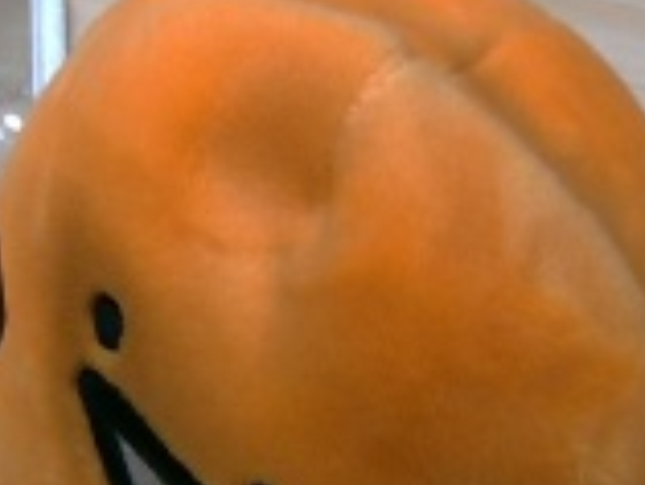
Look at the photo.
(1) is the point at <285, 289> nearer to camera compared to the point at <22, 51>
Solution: yep
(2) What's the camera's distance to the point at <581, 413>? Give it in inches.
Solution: 3.4 in
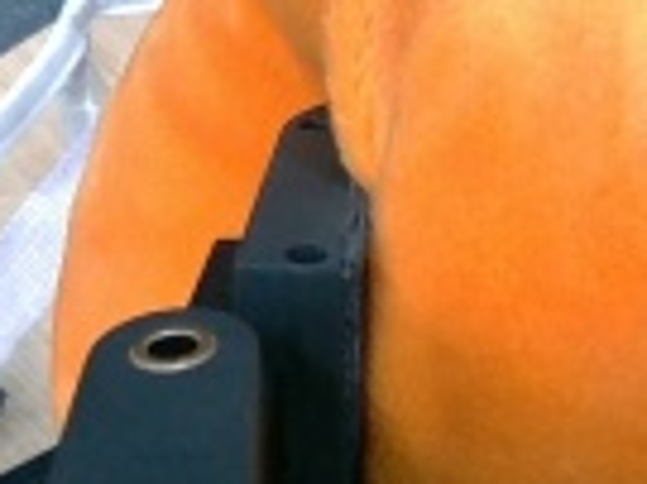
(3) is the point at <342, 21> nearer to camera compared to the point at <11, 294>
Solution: yep
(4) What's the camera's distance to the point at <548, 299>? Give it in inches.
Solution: 2.9 in
